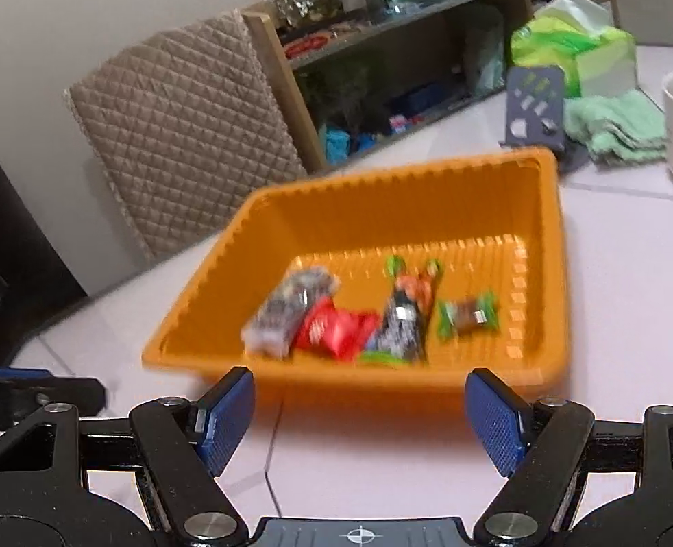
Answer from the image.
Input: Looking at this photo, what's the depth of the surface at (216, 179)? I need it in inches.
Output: 45.1 inches
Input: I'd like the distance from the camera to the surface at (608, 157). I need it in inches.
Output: 16.7 inches
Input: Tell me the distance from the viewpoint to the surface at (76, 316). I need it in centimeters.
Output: 57.4 centimeters
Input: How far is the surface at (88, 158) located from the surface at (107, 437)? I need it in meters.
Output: 1.379 meters
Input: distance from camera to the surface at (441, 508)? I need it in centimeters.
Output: 25.9 centimeters
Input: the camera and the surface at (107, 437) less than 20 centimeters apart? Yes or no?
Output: yes
